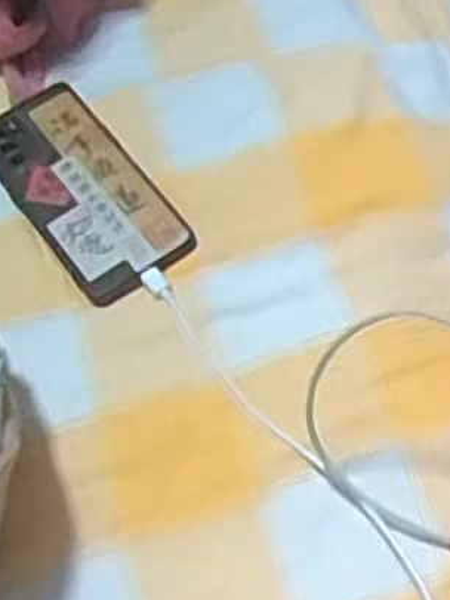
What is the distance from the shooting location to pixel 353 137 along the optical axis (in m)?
0.59

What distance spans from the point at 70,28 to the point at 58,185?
121 millimetres

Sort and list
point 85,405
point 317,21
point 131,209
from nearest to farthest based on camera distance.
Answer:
point 85,405 → point 131,209 → point 317,21

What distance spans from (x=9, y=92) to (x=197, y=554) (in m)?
0.36

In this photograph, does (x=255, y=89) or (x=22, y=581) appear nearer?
(x=22, y=581)

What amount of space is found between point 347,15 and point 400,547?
1.253 feet

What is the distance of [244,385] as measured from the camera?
0.53 m

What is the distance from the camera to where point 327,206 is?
22.59 inches

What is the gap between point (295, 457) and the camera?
0.50m

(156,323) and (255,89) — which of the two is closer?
(156,323)

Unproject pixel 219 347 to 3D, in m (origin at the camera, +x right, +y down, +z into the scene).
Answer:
(-0.003, 0.027, 0.548)

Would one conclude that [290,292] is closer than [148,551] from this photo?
No

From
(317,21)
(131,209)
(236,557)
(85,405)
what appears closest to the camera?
(236,557)

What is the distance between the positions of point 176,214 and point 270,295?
0.08m

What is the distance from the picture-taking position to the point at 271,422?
1.671 feet

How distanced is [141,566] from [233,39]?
357mm

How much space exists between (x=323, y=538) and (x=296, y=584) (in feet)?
0.09

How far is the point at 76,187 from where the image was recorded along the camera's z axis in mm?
612

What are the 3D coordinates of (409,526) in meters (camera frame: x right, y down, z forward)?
(0.092, 0.113, 0.468)

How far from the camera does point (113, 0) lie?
2.186ft

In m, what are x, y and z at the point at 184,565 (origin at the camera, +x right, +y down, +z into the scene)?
(-0.020, 0.133, 0.477)

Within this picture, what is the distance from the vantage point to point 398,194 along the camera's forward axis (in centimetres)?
57.9

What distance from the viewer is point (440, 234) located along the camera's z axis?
57.1 centimetres
